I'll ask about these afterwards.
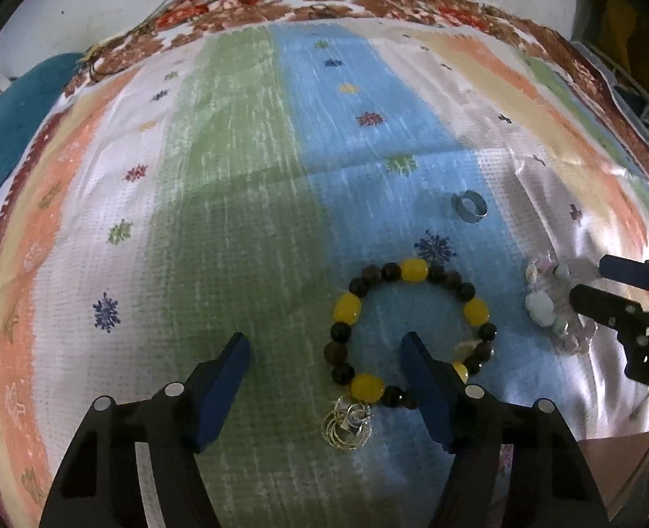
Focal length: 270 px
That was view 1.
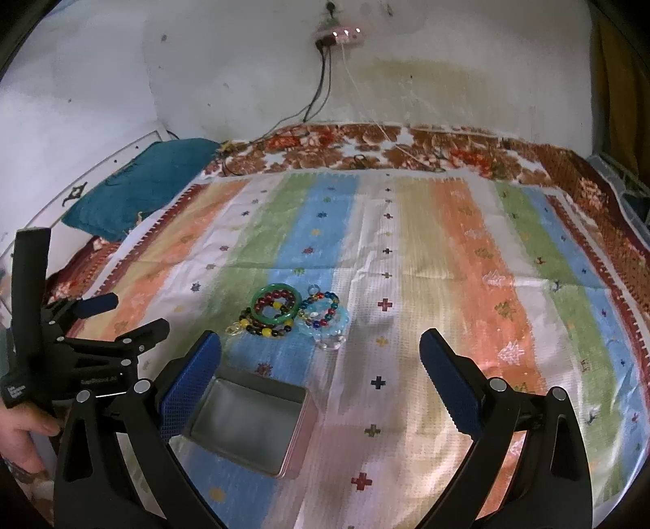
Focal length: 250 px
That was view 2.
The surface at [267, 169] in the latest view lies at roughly 783 mm from the camera.
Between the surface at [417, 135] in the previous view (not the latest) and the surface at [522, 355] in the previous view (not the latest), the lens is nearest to the surface at [522, 355] in the previous view (not the latest).
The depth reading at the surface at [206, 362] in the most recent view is 93 mm.
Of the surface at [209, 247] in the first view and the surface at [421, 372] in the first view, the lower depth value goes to the surface at [421, 372] in the first view.
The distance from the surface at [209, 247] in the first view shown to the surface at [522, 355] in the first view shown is 176 mm.
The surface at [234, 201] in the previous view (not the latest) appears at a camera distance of 149 mm.
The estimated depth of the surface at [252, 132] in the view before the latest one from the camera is 176 mm.
